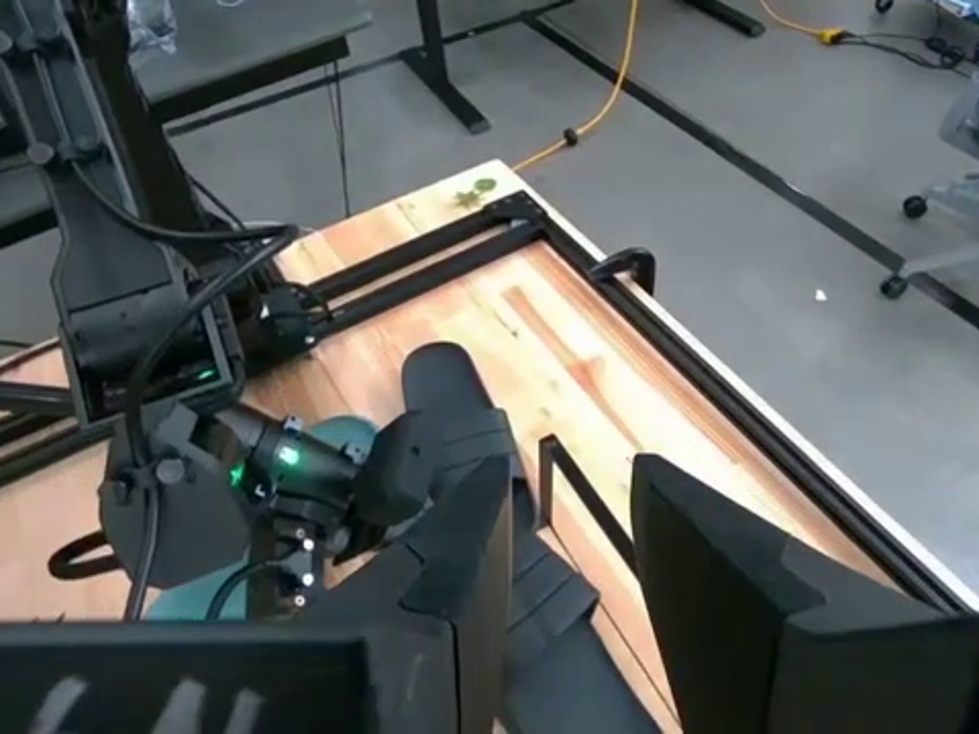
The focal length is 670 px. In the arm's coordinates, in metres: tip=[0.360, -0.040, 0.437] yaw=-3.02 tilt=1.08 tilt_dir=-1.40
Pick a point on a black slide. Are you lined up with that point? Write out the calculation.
Black slide: pixel (570, 694)
Spot straight below the gripper: below the image
Gap right in the image ≈ -0.009 m
Gap up in the image ≈ 0.067 m
Image right, in the arm's axes = (cos(yaw), sin(yaw)) = (cos(-3.02), sin(-3.02)) = (-0.993, -0.121)
Image up, in the arm's axes = (-sin(yaw), cos(yaw)) = (0.121, -0.993)
Move = gap right × image right + gap up × image up = -0.009 × (-0.993, -0.121) + 0.067 × (0.121, -0.993) = (0.017, -0.065) m
Target = tip + move = (0.360, -0.040) + (0.017, -0.065) = (0.377, -0.105) m
Distance to move = √(0.017² + (-0.065)²) = 0.067 m
Lined up (within 0.02 m)? 0.067 ≥ 0.02, so no
